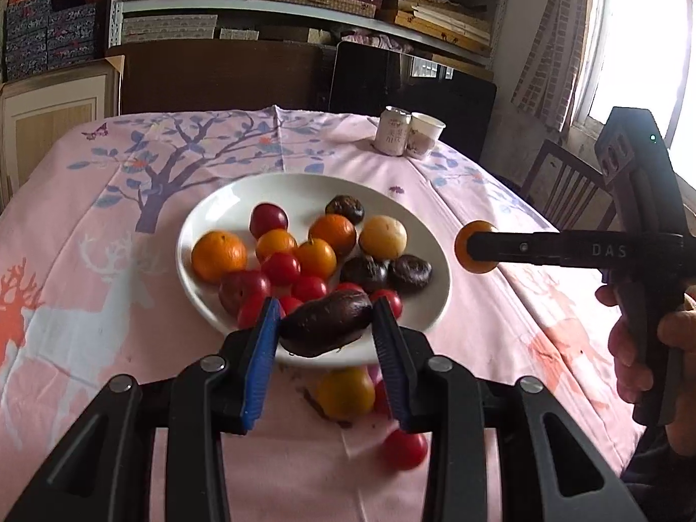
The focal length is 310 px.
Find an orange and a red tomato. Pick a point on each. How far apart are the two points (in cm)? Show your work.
Orange: at (218, 253), depth ≈ 23.5 cm
Red tomato: at (283, 269), depth ≈ 24.4 cm
Gap across the image ≈ 5.3 cm
Depth gap = 24.4 - 23.5 = 0.9 cm
Distance = √(gap across the image² + depth gap²) = √(5.3² + 0.9²) = 5.4 cm
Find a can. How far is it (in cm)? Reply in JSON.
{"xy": [395, 121], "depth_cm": 57.1}
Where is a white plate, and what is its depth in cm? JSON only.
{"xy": [302, 196], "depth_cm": 37.9}
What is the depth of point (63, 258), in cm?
22.9
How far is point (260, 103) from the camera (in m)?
1.188
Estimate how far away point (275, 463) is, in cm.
15.2
